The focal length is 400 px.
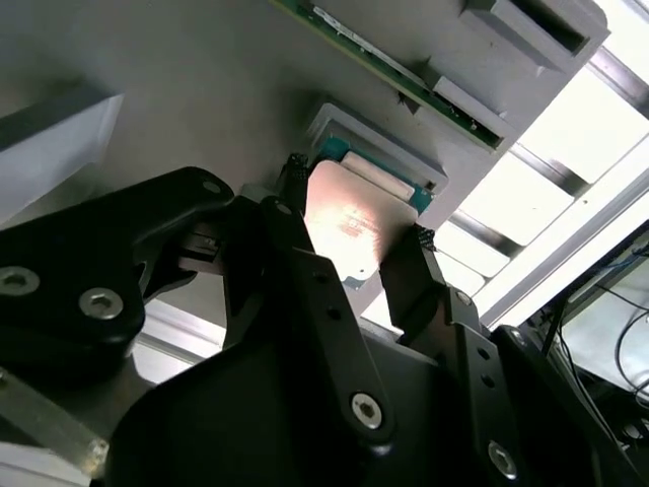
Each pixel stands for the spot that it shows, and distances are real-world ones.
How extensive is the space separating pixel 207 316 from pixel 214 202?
0.426 ft

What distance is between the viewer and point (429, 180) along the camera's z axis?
0.518 feet

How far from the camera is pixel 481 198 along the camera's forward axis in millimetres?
182

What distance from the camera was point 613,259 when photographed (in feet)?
3.070

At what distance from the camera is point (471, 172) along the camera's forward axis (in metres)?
0.167

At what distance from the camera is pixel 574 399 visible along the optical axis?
3.64 inches

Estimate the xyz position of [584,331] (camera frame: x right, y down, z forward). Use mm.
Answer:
(782, 268, 1189)

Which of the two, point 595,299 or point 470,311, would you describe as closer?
point 470,311

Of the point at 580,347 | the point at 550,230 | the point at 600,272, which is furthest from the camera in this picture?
the point at 580,347

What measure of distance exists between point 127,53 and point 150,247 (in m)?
0.098

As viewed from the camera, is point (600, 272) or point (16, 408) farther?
point (600, 272)

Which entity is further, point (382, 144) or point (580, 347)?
point (580, 347)

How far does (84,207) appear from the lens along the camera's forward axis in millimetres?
81

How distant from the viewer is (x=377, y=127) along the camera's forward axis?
6.10 inches

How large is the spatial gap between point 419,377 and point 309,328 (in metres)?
0.028

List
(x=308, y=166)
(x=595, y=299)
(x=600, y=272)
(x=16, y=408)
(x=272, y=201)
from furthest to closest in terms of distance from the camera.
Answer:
1. (x=595, y=299)
2. (x=600, y=272)
3. (x=308, y=166)
4. (x=272, y=201)
5. (x=16, y=408)

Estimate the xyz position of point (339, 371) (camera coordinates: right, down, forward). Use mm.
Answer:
(3, 21, 66)

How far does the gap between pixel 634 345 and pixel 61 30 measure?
5.111 feet

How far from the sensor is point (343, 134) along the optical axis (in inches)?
5.82

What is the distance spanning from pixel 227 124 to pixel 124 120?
0.042 m

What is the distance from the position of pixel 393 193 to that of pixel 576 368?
59.88 inches

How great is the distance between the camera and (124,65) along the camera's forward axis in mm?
148

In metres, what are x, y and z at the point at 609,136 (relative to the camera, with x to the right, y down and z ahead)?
(0.119, -0.044, 0.165)
